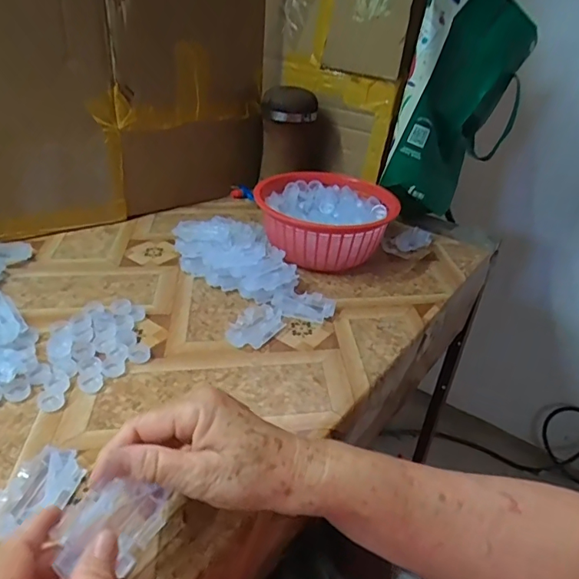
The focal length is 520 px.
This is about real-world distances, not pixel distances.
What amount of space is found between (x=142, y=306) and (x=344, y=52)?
0.685 metres

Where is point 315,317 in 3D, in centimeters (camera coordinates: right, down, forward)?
(2.9, 3.2, 58.4)

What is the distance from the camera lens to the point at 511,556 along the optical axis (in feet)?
1.026

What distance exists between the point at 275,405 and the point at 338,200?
1.317ft

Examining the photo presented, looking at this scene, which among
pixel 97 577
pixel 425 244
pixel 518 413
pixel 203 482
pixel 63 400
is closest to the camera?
pixel 97 577

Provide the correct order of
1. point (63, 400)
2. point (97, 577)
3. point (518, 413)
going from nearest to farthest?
1. point (97, 577)
2. point (63, 400)
3. point (518, 413)

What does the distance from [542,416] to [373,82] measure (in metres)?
1.042

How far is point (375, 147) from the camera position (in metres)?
0.924

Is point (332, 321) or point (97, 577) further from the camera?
point (332, 321)

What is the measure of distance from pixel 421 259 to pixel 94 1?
0.545 m

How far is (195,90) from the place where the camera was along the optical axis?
0.777 m

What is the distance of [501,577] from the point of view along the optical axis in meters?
0.314

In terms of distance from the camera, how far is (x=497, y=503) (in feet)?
1.053

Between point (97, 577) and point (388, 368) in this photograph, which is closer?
point (97, 577)

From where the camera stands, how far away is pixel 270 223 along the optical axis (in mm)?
685

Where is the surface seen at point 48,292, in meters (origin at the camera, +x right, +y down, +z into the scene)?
(-0.273, 0.003, 0.585)

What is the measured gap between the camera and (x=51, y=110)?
0.652 m

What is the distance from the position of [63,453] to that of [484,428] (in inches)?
59.07

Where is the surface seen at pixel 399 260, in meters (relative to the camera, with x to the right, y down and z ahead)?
(0.161, -0.042, 0.753)

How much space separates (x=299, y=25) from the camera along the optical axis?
0.873 m

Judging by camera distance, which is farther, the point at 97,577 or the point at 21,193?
the point at 21,193

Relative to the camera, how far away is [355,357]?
1.754 ft
